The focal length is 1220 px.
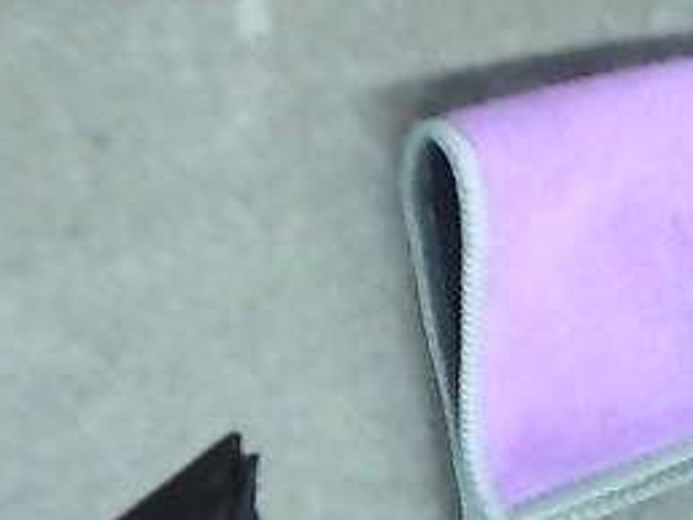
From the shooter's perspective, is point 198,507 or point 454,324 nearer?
point 198,507

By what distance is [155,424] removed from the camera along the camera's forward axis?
28.4 centimetres

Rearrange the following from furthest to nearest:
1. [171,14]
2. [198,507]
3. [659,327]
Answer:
[659,327], [171,14], [198,507]

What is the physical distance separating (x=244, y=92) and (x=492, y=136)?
57mm

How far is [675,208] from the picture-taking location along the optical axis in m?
0.308

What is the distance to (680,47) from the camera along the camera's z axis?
323 mm

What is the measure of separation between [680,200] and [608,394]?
5.3 cm

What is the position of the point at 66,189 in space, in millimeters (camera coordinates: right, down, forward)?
(-59, -15, 269)

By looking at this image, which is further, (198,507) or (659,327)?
(659,327)

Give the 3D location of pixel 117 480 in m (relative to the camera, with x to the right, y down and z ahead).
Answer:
(-0.050, 0.048, 0.282)

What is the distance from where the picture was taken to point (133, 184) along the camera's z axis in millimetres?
274

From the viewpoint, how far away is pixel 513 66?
305 millimetres

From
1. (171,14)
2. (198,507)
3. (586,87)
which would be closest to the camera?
(198,507)

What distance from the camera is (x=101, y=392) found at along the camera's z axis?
278mm

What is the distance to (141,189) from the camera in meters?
0.275

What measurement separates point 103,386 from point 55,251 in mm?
32

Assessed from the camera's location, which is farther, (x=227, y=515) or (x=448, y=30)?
(x=448, y=30)

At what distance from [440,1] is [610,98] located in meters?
0.048

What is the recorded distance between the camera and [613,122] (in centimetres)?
29.2

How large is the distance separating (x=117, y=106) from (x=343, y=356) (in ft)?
0.262

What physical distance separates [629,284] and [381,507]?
83 mm

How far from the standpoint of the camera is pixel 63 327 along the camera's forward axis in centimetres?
27.3

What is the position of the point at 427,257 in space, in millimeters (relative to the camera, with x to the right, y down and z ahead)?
(20, -1, 298)
